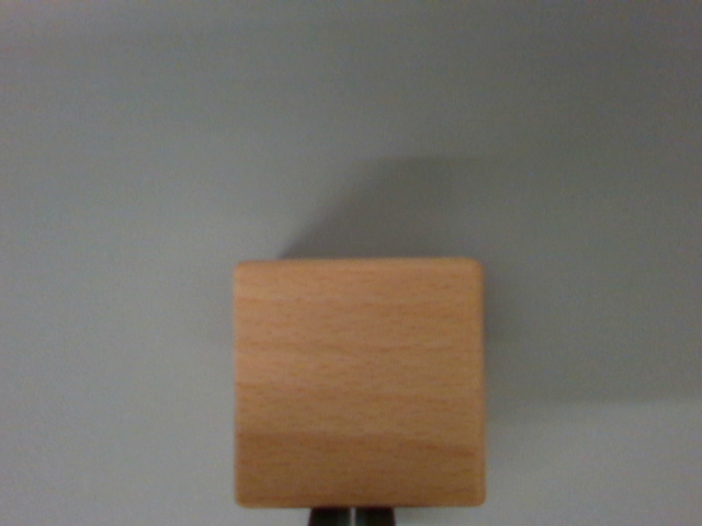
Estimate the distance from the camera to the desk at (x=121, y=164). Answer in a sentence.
The estimated depth of the desk at (x=121, y=164) from the camera is 15.7 cm.
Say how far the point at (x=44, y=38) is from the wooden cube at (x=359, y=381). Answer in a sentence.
The straight-line distance between the point at (x=44, y=38) and the wooden cube at (x=359, y=381) is 11.0 cm.
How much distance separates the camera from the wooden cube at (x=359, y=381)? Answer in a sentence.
The wooden cube at (x=359, y=381) lies at roughly 11.7 cm from the camera.
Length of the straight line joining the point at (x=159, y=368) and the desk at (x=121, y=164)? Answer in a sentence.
A string stretched from the point at (x=159, y=368) to the desk at (x=121, y=164) would measure 4.8 cm.
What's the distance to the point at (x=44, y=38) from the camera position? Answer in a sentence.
Measured from the camera, the point at (x=44, y=38) is 15.6 cm away.
